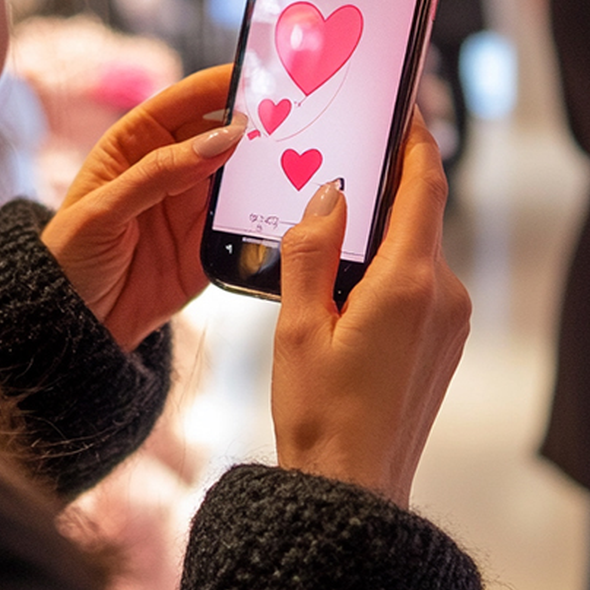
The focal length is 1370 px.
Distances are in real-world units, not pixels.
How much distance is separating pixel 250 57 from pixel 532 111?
5.55 m

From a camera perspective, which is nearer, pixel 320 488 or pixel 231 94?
pixel 320 488

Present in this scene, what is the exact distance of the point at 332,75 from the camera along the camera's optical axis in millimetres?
720

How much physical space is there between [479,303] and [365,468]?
3.39 meters

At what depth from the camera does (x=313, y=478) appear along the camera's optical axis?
56 cm

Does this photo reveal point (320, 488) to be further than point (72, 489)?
No

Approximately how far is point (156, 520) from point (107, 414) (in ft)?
2.37

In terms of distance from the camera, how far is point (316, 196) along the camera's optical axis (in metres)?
0.64

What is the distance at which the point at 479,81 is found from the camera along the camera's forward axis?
21.1ft

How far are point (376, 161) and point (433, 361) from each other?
0.12 meters

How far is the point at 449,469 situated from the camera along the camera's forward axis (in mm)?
2867

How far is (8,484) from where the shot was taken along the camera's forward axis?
0.45m

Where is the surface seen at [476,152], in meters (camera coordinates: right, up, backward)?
(0.79, 0.62, -5.98)

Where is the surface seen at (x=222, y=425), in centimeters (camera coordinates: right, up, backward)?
(-16, -28, -301)

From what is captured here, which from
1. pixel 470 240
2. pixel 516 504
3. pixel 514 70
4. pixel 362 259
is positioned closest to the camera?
pixel 362 259

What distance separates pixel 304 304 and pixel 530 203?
15.2 feet

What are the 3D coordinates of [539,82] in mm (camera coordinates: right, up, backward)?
(1083, 943, -6086)

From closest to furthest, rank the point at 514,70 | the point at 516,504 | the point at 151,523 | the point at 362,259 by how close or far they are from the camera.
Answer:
the point at 362,259, the point at 151,523, the point at 516,504, the point at 514,70

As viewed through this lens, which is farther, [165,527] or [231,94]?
[165,527]

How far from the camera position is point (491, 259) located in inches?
174

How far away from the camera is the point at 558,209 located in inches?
198

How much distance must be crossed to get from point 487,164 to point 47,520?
542cm

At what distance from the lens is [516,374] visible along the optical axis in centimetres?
343
